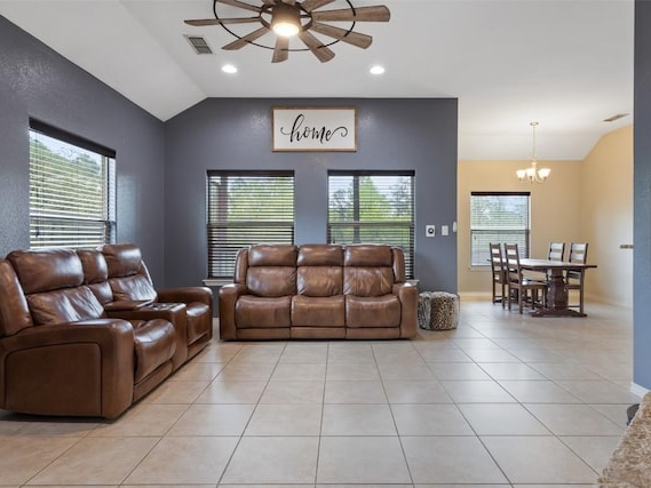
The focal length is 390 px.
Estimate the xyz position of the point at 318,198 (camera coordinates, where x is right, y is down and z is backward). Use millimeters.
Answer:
(-93, -640, -5496)

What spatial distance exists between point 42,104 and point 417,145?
4.17 m

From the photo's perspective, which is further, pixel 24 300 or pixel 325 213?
pixel 325 213

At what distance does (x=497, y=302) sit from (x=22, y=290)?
6.53 m

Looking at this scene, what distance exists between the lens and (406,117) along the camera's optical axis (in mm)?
5390

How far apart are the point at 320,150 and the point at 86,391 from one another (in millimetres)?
3986

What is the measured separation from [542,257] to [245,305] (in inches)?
245

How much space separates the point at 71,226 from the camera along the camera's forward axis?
3.83 m

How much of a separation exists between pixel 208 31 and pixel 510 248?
5048mm

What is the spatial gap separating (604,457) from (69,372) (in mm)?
3027

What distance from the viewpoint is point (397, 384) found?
303cm

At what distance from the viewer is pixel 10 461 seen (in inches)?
81.2

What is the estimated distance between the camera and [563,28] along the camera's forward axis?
3.56 metres

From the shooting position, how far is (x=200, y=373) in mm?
3376

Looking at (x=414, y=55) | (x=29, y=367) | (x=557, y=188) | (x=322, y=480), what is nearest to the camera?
(x=322, y=480)

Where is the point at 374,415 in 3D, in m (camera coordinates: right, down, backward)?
(0.31, 1.09, -2.50)

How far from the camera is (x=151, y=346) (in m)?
2.79

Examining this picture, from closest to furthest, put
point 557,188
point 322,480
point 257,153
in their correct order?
point 322,480 < point 257,153 < point 557,188

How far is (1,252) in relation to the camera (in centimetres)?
287

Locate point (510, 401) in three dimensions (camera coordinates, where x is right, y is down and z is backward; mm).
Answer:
(1281, 1090, -2687)

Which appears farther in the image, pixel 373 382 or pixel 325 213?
pixel 325 213

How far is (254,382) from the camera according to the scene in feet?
10.3
